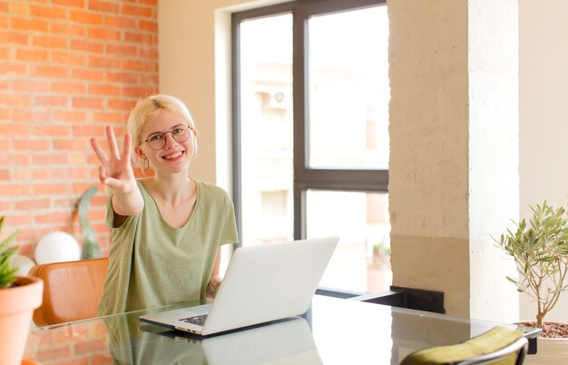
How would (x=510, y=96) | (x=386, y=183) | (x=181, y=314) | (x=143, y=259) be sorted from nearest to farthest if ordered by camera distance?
(x=181, y=314) → (x=143, y=259) → (x=510, y=96) → (x=386, y=183)

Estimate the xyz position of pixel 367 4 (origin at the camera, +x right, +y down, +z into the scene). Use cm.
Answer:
(42, -90, 372)

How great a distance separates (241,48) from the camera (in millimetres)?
4355

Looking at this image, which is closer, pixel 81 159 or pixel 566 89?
pixel 566 89

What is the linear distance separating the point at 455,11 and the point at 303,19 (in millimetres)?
1570

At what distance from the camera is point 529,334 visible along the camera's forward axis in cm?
166

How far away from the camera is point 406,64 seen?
8.77ft

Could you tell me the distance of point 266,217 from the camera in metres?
4.36

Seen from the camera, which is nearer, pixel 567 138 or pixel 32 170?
pixel 567 138

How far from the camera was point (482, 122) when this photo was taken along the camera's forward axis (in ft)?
8.35

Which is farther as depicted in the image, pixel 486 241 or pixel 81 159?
pixel 81 159

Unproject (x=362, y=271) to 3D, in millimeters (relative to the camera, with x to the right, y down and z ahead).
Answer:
(443, 504, 4160)

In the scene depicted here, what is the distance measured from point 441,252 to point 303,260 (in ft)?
3.02

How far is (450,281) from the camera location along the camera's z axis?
2.55m

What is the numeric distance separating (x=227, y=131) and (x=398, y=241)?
1864 mm

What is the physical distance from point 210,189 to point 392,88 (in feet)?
2.58

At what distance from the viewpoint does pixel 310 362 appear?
4.84 ft

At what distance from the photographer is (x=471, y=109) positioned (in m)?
2.50

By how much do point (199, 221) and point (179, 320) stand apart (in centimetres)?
60

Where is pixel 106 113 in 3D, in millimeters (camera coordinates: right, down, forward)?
(-1041, -402, 4328)

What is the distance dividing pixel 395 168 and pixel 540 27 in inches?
33.5

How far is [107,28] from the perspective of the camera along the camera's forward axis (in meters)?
4.33

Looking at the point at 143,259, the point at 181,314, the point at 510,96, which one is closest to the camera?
the point at 181,314
